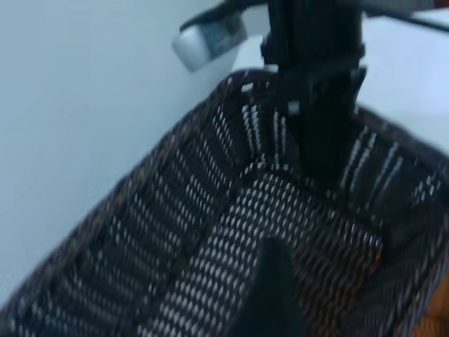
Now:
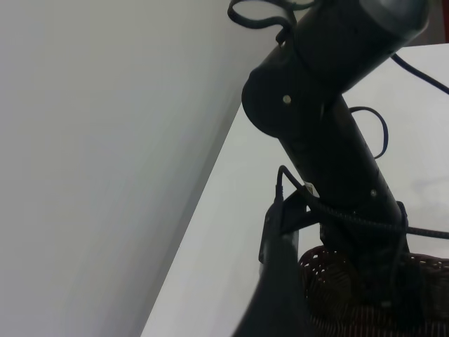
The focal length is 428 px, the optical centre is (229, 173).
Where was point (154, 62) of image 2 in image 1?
[135, 42]
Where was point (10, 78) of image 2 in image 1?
out of view
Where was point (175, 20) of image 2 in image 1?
out of view
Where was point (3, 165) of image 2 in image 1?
out of view
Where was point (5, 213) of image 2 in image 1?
out of view
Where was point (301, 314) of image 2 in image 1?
on the gripper
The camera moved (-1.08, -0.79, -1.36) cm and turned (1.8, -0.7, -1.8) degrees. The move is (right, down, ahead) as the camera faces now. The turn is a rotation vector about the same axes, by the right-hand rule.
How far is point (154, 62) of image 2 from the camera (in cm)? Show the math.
Match in image 1: (135, 42)
Lens distortion: small
Corrected for the turn = (135, 42) rotated by (-1.8, 0.7, 1.8) degrees = (145, 54)
Parallax in x = 145 − 154 = -9 px, too small to triangulate
Depth ≈ 68.7 cm
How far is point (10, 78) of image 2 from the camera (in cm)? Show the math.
Match in image 1: out of view, so can't triangulate
Depth ≈ 49.2 cm
